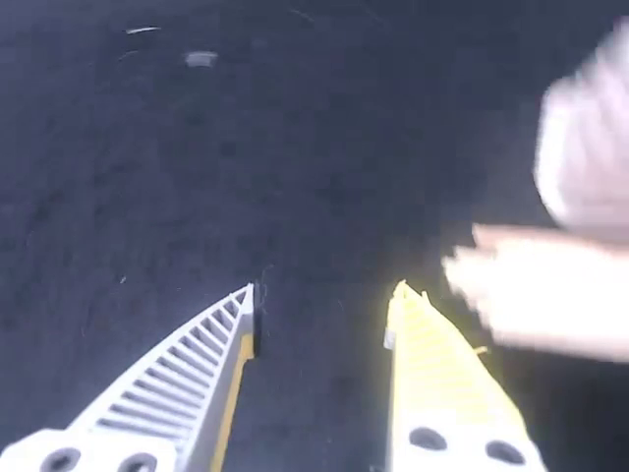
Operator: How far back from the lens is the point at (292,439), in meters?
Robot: 0.188 meters
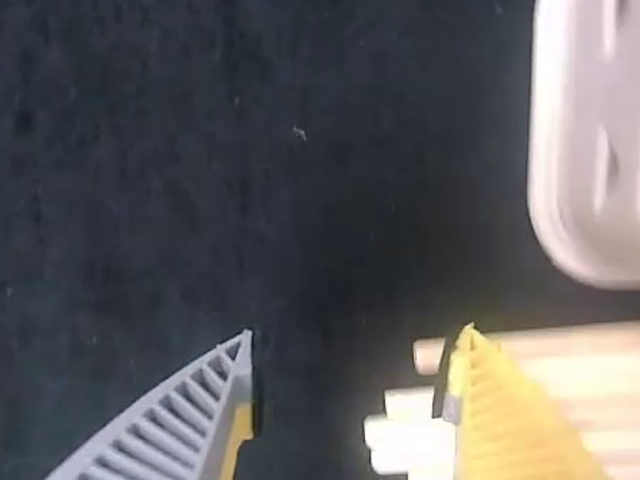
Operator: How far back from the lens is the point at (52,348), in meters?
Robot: 0.149 meters
